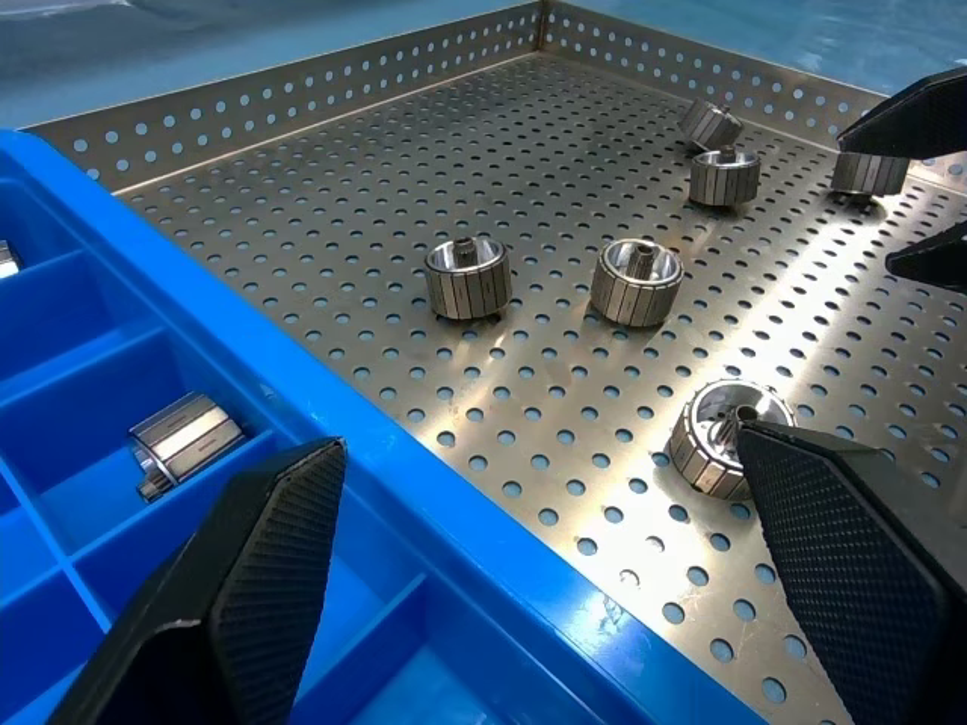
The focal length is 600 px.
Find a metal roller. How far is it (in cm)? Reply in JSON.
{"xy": [469, 271], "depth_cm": 25.0}
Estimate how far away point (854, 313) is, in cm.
28.7
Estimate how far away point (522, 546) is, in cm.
11.5
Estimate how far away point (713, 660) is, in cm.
16.9
